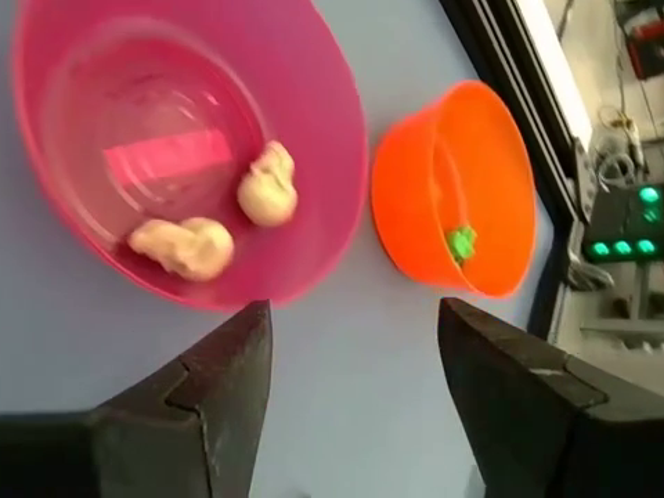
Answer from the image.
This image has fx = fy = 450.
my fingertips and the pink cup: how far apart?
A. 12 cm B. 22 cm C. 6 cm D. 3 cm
A
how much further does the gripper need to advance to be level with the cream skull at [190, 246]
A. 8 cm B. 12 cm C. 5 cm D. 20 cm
C
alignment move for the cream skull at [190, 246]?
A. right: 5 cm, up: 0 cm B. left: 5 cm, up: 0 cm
B
